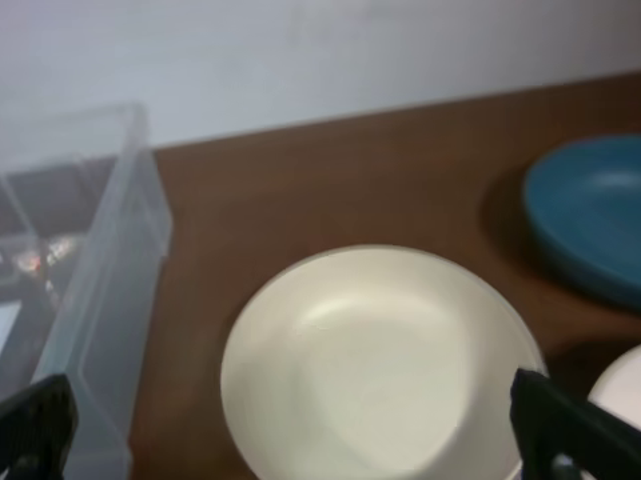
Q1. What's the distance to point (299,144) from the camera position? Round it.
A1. 60 centimetres

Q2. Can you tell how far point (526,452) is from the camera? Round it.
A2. 9 centimetres

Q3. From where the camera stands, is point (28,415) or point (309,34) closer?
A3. point (28,415)

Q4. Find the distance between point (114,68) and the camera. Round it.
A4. 55 centimetres

